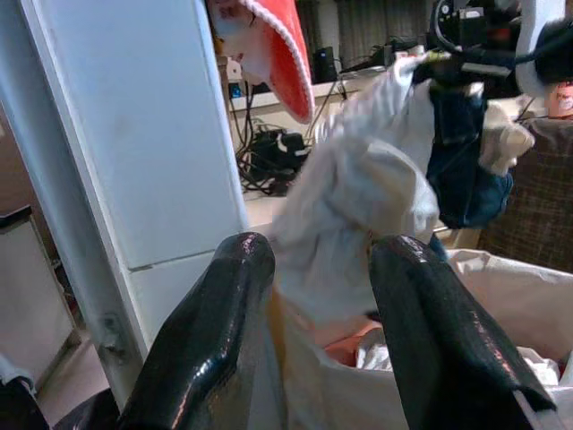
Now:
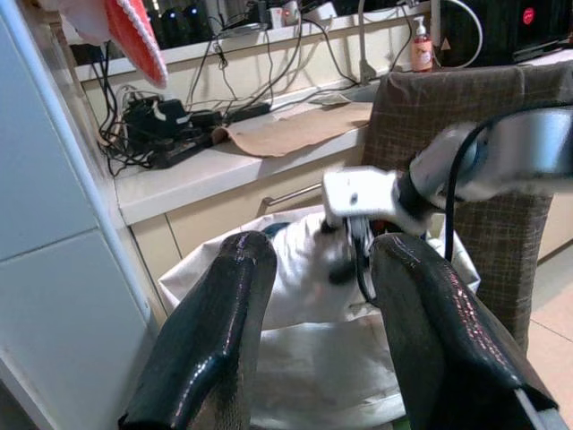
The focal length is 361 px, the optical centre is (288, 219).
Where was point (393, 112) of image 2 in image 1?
[534, 161]
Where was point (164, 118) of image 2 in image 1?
[285, 150]
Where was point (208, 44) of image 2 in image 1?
[332, 84]
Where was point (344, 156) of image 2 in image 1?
hidden
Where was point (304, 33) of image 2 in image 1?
hidden
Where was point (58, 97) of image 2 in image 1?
[228, 125]
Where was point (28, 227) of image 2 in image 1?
[188, 235]
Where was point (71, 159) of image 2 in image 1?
[231, 179]
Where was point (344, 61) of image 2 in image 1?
hidden
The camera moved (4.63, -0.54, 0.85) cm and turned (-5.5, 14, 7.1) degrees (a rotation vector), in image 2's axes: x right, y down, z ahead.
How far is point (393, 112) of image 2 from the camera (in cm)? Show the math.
In image 1: (534, 161)
Lens distortion: small
Without the rotation = (534, 161) rotated by (5.5, -14, -7.1) degrees = (416, 112)
Shift in x = 416 - 393 = 23 px
Pixels from centre = 416 - 288 = 128 px
Depth = (focal length * move right - pixels from centre * move ahead) / shift = (361 * 4.63 - 128 * 0.85) / 23 = (1671.43 - 108.8) / 23 = 1562.63 / 23 = 67.9 cm
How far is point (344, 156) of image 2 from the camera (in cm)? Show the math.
In image 1: hidden, so can't triangulate
Depth by eye ~ 76.5 cm
